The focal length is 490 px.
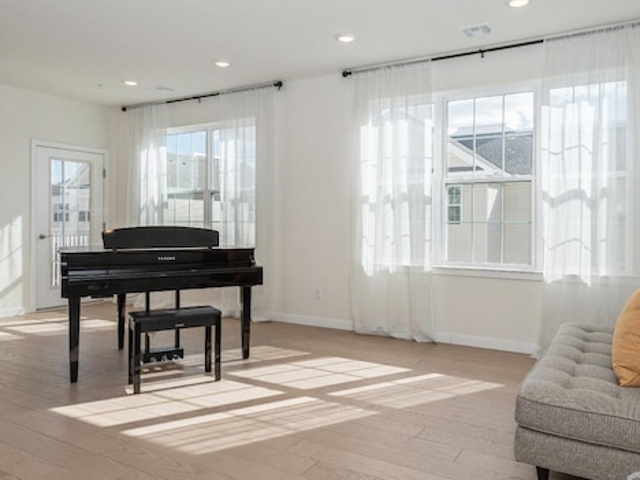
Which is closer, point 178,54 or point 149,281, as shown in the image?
point 149,281

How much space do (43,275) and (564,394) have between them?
6.25 m

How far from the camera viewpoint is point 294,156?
5.57 m

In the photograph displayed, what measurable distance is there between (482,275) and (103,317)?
431cm

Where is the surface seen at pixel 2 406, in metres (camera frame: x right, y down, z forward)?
(-1.93, 1.01, 3.10)

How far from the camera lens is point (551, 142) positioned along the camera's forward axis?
4.03 metres

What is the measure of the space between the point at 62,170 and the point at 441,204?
4.91 metres

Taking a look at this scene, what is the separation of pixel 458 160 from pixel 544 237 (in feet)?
3.59

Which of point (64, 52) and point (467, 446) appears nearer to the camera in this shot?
point (467, 446)

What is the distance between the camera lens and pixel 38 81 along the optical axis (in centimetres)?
563

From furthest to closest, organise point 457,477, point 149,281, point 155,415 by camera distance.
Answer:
point 149,281
point 155,415
point 457,477

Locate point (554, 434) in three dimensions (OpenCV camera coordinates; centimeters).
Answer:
(93, 76, 194)

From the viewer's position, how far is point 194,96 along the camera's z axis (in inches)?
248

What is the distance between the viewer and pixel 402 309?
482 cm

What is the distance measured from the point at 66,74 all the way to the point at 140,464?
4.54m

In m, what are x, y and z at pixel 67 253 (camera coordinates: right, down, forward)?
(-1.70, 0.09, 3.38)

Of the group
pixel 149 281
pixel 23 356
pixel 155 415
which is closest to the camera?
pixel 155 415

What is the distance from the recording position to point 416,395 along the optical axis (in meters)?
3.29

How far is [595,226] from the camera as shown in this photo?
12.7 feet

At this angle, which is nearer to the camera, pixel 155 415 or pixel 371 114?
pixel 155 415

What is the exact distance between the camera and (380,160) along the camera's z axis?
16.0ft

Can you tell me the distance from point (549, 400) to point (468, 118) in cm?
324

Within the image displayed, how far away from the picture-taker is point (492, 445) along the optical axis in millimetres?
2547
